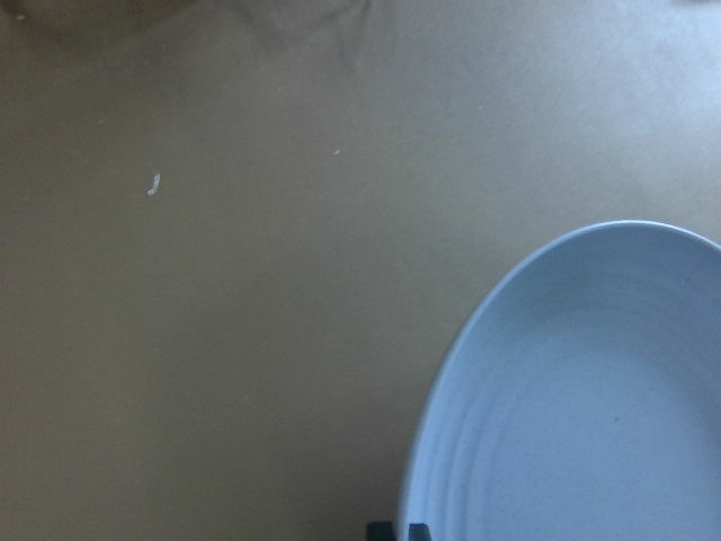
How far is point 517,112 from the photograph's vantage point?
11.52 inches

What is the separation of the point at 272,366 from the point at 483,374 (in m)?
0.09

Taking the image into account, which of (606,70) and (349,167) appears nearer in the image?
(349,167)

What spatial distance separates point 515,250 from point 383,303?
0.263ft

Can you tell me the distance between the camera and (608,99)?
320 millimetres

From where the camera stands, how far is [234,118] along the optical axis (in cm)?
23.5

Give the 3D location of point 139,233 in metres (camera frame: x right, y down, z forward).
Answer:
(-0.089, -0.016, 0.209)

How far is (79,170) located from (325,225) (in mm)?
102

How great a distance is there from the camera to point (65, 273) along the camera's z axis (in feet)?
0.65

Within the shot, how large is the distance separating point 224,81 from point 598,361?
199 mm

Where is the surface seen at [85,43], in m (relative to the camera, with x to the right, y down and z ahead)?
(-0.117, -0.097, 0.221)

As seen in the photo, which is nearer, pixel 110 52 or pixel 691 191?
pixel 110 52

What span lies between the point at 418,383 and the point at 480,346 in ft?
0.20

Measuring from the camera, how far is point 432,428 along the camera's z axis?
0.17 metres

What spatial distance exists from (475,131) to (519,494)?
0.592 feet

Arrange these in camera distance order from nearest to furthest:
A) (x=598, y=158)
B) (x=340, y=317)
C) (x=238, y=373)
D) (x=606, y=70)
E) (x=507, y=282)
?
1. (x=507, y=282)
2. (x=238, y=373)
3. (x=340, y=317)
4. (x=598, y=158)
5. (x=606, y=70)

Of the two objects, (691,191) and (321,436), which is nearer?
(321,436)

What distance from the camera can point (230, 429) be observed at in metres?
0.20

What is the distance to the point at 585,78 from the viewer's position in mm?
317

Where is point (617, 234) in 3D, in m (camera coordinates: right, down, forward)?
(0.097, -0.015, 0.198)

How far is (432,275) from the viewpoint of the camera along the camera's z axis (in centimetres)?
24.9

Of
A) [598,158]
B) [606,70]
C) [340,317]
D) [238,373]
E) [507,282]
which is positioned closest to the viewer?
[507,282]

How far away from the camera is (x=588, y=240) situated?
195 millimetres
